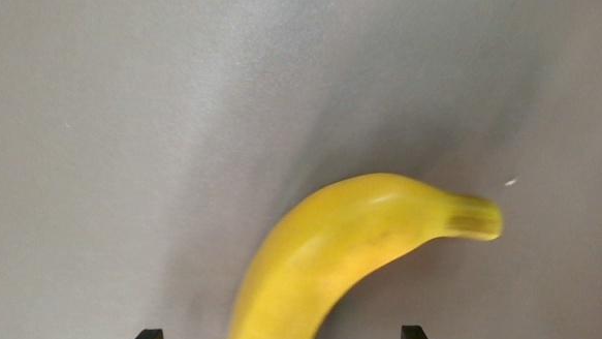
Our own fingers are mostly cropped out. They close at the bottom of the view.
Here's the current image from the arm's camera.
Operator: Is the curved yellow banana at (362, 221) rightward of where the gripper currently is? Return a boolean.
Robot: True
